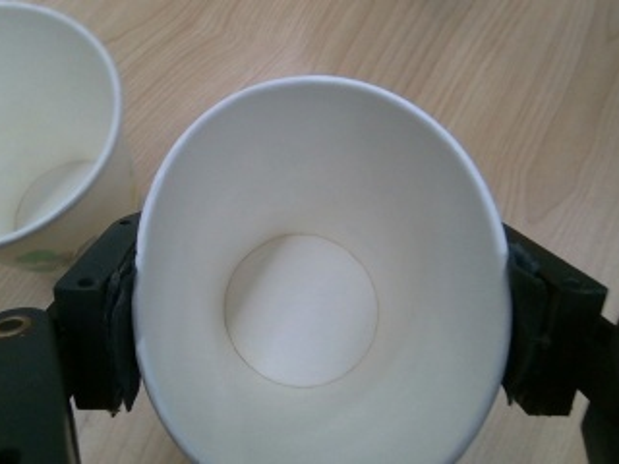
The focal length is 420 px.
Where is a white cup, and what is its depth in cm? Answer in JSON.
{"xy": [322, 314], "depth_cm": 13.4}
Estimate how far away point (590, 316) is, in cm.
6.5
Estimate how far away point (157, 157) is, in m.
0.192
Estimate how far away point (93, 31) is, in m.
0.213
